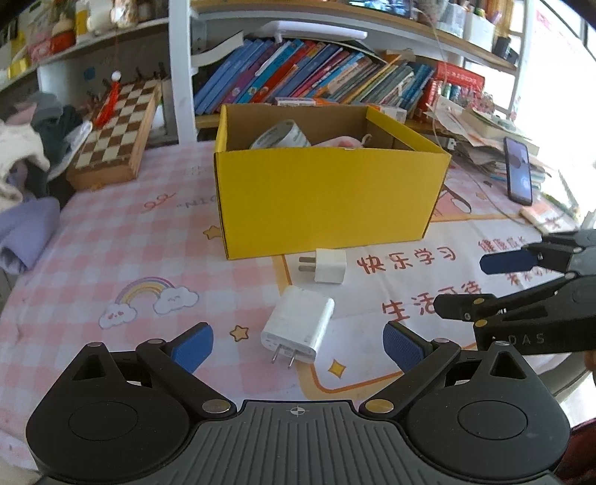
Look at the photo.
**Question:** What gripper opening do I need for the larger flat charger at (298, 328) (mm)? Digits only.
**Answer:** 44

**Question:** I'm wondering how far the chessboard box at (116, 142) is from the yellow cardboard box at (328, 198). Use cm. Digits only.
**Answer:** 41.8

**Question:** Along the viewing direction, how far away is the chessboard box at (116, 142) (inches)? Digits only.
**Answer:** 15.6

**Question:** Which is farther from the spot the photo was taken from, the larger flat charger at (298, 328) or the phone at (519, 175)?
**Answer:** phone

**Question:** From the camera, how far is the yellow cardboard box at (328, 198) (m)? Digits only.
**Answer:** 0.260

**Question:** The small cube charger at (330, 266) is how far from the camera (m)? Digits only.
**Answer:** 0.257

